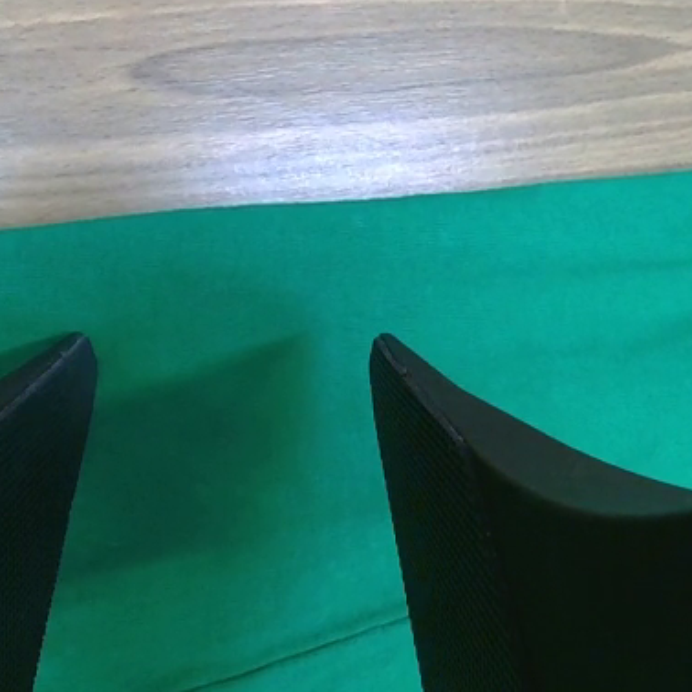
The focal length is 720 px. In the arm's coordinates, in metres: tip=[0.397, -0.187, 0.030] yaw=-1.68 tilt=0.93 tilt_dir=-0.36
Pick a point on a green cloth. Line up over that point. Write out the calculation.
Green cloth: at (652, 315)
Where the gripper would land: (211, 345)
Error right in the image ≈ 0.124 m
Error up in the image ≈ 0.004 m
Image right, in the arm's axes = (cos(yaw), sin(yaw)) = (cos(-1.68), sin(-1.68)) = (-0.109, -0.994)
Image up, in the arm's axes = (-sin(yaw), cos(yaw)) = (0.994, -0.109)
Move = error right × image right + error up × image up = 0.124 × (-0.109, -0.994) + 0.004 × (0.994, -0.109) = (-0.010, -0.124) m
Target = tip + move = (0.397, -0.187) + (-0.010, -0.124) = (0.387, -0.311) m
Distance to move = √((-0.010)² + (-0.124)²) = 0.124 m
Lined up before moving (within 0.02 m)? 0.124 ≥ 0.02, so no
